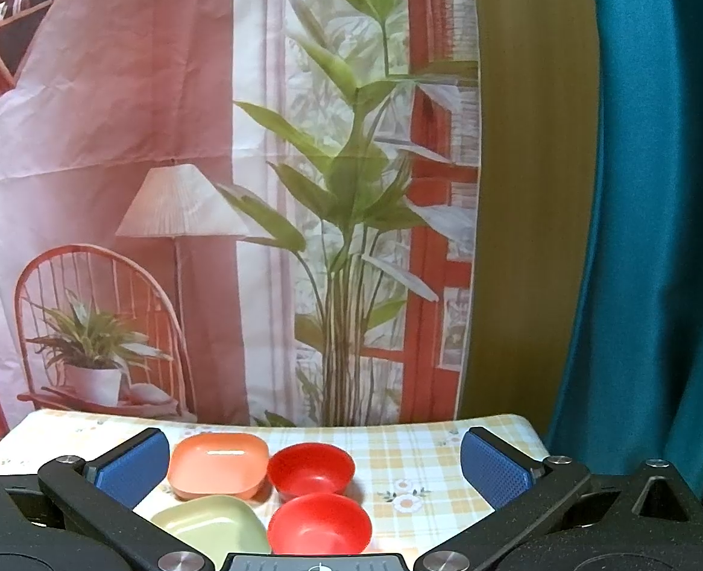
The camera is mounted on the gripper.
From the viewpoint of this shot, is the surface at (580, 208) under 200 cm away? yes
